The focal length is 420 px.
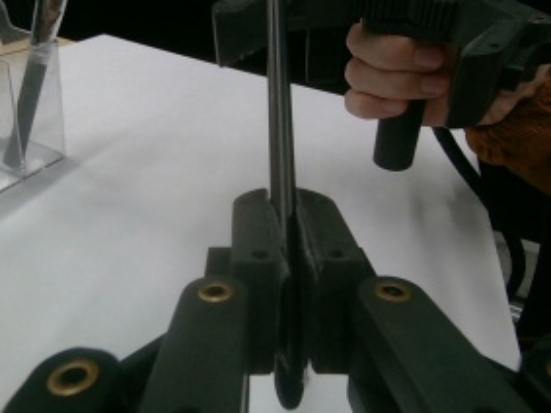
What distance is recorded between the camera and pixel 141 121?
373mm

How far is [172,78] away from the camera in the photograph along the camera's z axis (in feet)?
1.554

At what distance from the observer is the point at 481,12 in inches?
6.39

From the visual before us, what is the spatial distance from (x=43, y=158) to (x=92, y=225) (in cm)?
7.3

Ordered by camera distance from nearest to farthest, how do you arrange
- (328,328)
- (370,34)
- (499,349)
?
1. (328,328)
2. (370,34)
3. (499,349)

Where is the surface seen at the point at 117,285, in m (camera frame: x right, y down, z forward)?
(-0.083, 0.041, 0.215)

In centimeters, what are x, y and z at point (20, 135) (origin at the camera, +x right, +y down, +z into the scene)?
(-16.0, -4.5, 25.1)

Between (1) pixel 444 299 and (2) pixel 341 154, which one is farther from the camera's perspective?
(2) pixel 341 154

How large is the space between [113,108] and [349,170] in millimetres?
224

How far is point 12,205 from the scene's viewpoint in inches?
9.71

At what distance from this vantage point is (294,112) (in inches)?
18.02

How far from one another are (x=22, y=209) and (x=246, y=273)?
0.740 ft

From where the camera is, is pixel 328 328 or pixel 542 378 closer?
pixel 542 378

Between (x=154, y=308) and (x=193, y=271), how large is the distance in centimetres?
3.4

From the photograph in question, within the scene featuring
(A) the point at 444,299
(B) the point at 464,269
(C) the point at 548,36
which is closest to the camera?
(C) the point at 548,36

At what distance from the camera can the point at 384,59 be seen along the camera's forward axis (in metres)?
0.208

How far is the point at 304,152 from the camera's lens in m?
0.385

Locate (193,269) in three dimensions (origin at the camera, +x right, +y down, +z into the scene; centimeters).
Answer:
(-4.7, 3.6, 23.6)

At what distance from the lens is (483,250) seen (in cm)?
31.4

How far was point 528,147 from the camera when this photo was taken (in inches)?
11.32

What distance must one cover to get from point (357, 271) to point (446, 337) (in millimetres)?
20

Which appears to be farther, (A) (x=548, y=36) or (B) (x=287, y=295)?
(A) (x=548, y=36)

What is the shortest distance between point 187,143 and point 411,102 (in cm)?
19.0
